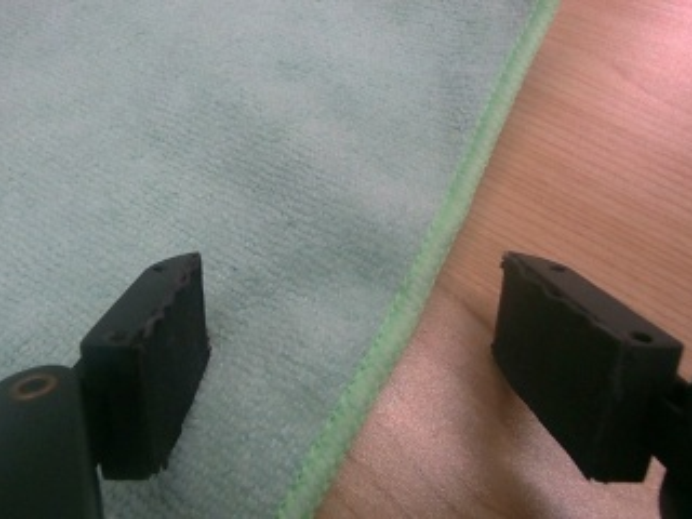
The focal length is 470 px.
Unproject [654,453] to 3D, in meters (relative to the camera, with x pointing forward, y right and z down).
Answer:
(0.068, 0.042, 0.027)

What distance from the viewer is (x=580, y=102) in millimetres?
147

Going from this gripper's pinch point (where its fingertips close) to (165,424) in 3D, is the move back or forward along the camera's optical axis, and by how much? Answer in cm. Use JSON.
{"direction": "back", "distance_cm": 4.2}

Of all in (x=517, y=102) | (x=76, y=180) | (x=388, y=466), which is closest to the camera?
(x=388, y=466)

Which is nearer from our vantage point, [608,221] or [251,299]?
[251,299]

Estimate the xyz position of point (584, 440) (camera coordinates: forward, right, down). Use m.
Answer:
(0.072, 0.035, 0.027)

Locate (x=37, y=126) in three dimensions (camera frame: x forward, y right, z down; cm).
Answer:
(13.0, -9.0, -3.9)

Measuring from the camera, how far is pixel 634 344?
0.06m

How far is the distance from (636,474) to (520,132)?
98mm

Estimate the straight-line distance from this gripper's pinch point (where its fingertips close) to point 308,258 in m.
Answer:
0.01

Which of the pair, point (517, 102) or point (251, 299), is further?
point (517, 102)

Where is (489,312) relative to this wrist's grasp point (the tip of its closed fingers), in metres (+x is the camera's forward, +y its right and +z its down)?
(0.002, 0.034, 0.006)

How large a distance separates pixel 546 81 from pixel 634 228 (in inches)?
2.14

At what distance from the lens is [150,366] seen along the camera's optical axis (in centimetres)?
6.5

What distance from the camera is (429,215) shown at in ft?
0.41

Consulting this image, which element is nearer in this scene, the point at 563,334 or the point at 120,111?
the point at 563,334

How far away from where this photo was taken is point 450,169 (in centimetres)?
13.3

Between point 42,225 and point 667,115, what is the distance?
0.18m

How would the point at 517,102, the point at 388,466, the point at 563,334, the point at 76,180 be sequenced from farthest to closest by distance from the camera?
1. the point at 517,102
2. the point at 76,180
3. the point at 388,466
4. the point at 563,334

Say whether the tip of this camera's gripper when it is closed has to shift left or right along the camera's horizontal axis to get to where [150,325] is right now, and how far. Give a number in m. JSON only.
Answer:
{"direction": "left", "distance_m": 0.029}

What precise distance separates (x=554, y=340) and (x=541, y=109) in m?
0.09

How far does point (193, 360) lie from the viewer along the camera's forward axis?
83 millimetres

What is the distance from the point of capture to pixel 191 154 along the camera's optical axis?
0.412 feet

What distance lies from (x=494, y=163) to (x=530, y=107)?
0.03 metres

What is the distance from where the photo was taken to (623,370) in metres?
0.07

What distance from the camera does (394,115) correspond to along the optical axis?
0.464 feet

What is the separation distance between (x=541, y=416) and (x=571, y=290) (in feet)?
0.07
